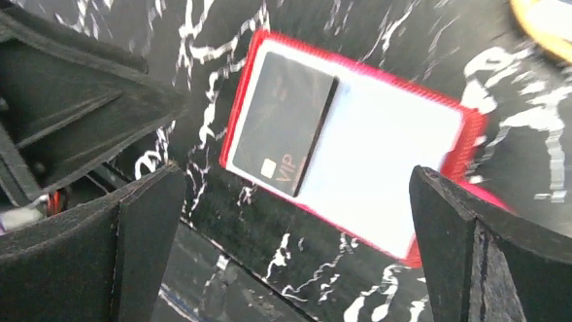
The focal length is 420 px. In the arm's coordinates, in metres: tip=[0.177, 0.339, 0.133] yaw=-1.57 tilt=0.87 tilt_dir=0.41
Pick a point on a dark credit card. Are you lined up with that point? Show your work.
Dark credit card: at (293, 92)
Spot straight below the gripper: (382, 137)
Gap right in the picture ≈ -0.058 m
Gap up in the picture ≈ 0.027 m
Picture right, in the arm's axes = (cos(yaw), sin(yaw)) = (cos(-1.57), sin(-1.57)) = (0.001, -1.000)
Picture up, in the arm's axes = (-sin(yaw), cos(yaw)) = (1.000, 0.001)
Move = gap right · picture right + gap up · picture up = -0.058 · (0.001, -1.000) + 0.027 · (1.000, 0.001) = (0.027, 0.058) m
Target = tip + move = (0.177, 0.339) + (0.027, 0.058) = (0.204, 0.397) m
Length of the move = √(0.027² + 0.058²) = 0.064 m
Lined up (within 0.02 m)? 0.064 ≥ 0.02, so no
